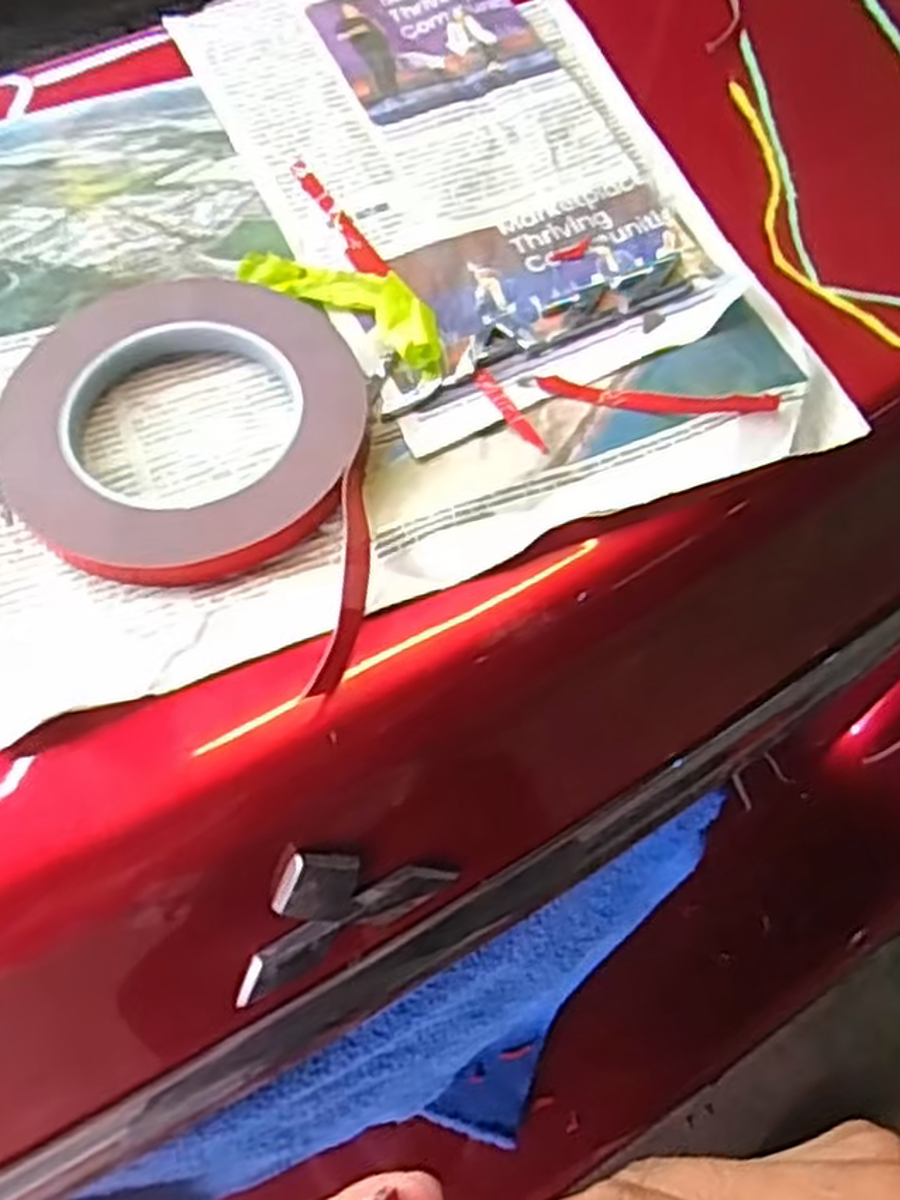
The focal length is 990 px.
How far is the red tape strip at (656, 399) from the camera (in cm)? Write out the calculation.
Edge pixels: (541, 389), (778, 409)
True size ≈ 8.8 cm
Apparent size = sqrt((778 - 541)^2 + (409 - 389)^2) = 238 px
Distance from the camera = focal length * true size / apparent size = 990 * 8.8 / 238 = 36.6 cm
